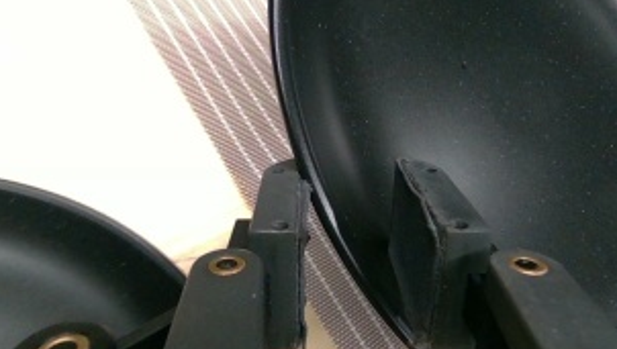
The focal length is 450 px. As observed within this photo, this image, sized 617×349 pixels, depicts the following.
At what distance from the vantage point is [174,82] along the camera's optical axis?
9.48 inches

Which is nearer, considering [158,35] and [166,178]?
[166,178]

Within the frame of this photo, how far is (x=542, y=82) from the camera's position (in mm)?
166

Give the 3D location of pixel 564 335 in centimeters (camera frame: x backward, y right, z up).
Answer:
(-5.3, 3.1, -2.0)

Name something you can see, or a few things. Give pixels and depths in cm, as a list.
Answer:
- mat (205,74): 25.1 cm
- pan (513,105): 16.0 cm

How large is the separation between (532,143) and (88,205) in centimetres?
17.9

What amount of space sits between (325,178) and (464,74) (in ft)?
0.269

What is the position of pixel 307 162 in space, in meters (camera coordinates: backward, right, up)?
(-0.095, 0.000, 0.003)

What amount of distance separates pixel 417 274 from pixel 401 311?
0.047ft

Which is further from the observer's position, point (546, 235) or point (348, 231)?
point (546, 235)

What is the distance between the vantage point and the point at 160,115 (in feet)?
0.744

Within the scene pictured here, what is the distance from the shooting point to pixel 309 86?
110 millimetres

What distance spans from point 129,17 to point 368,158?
0.195 m

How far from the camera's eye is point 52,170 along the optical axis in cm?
19.2

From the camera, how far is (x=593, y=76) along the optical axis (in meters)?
0.173

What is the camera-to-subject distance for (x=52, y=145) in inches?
7.78

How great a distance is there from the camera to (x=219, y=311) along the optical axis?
59mm
